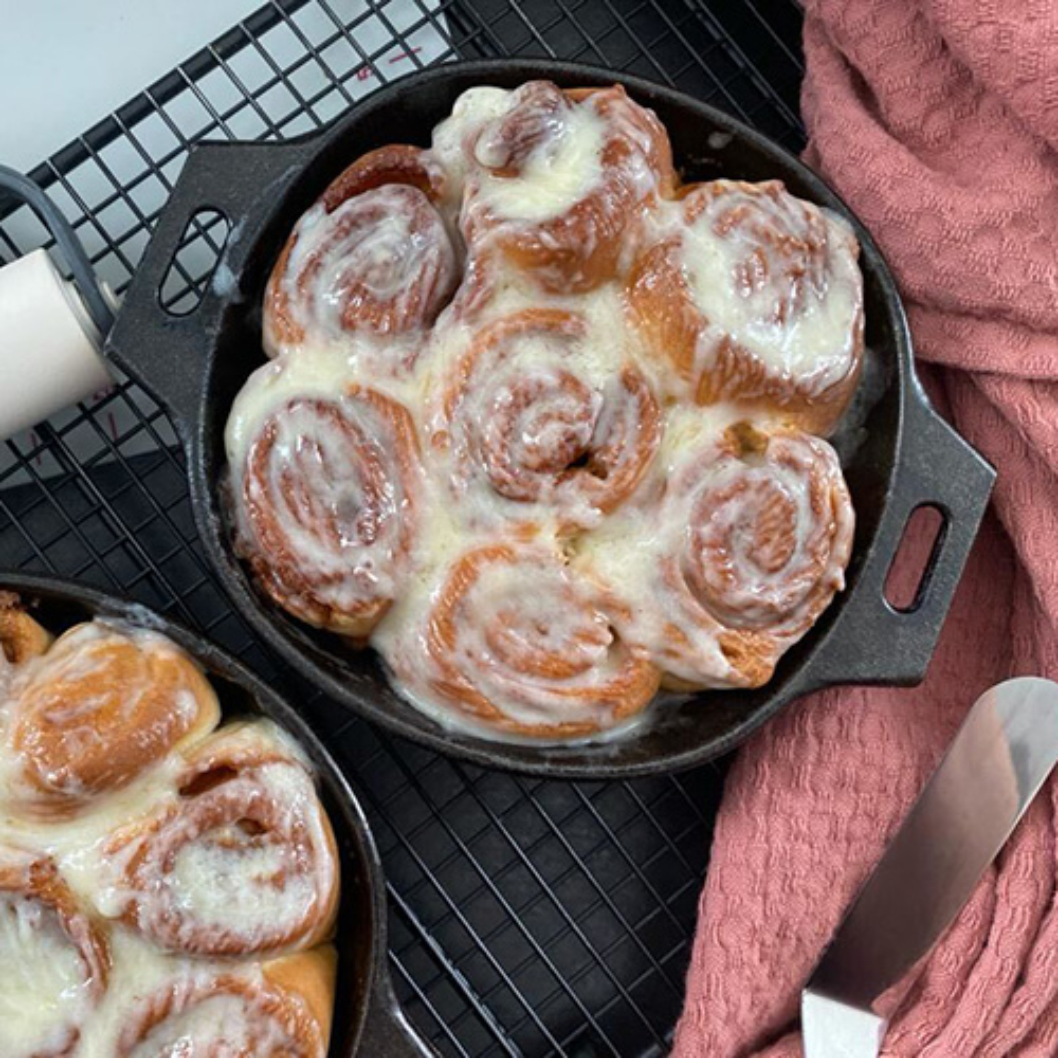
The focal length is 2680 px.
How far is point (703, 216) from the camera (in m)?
0.83
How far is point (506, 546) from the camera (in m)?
0.82
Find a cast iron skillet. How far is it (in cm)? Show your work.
Position in the image: (360, 682)
Edge pixels: (151, 244), (944, 599)
Size in pixels = √((944 - 151)² + (599 - 244)²) = 869 px
Real size ≈ 27.5 cm
Distance from the camera = focal length · real size / size in pixels = 2680 · 27.5 / 869 = 84.8 cm
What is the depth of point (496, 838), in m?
0.94
